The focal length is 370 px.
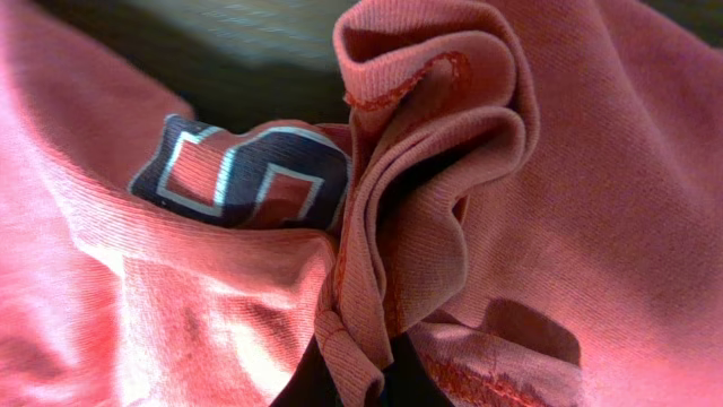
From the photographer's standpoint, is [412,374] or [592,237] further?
[592,237]

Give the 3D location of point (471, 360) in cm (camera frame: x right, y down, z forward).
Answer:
(3.4, 4.8, 11.0)

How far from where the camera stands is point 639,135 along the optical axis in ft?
0.323

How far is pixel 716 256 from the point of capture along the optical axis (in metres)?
0.102

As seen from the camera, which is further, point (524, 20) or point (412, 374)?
point (524, 20)

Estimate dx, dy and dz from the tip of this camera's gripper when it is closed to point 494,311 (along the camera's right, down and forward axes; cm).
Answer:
(4.1, -0.2, 1.6)

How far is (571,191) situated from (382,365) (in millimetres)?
74

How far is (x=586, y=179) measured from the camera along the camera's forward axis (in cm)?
10.1

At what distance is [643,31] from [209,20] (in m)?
0.117

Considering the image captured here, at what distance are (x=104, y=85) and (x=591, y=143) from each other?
13.3 centimetres

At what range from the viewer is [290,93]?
0.105 meters

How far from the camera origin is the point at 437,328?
0.108 meters

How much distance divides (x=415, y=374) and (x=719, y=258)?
10.2cm

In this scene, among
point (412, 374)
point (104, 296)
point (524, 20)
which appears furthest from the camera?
point (104, 296)

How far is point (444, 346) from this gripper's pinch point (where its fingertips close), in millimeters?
30

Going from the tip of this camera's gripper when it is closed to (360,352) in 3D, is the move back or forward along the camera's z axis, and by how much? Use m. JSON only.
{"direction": "back", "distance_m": 0.026}

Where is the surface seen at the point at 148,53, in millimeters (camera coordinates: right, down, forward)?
(-58, -41, 101)

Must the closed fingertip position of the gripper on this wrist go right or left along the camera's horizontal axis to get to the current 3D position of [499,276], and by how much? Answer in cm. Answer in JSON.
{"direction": "right", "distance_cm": 4.2}

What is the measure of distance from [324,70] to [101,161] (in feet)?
0.212

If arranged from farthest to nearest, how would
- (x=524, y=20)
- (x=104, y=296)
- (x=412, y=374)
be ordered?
(x=104, y=296) → (x=524, y=20) → (x=412, y=374)

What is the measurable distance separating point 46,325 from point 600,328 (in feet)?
0.568

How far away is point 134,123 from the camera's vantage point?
0.099 meters

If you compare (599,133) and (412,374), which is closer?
(412,374)

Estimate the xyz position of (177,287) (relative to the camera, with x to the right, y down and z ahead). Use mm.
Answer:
(-52, 25, 105)

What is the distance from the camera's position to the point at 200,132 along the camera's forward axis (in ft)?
0.310

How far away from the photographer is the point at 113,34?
0.326 ft

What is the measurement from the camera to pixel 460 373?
110 millimetres
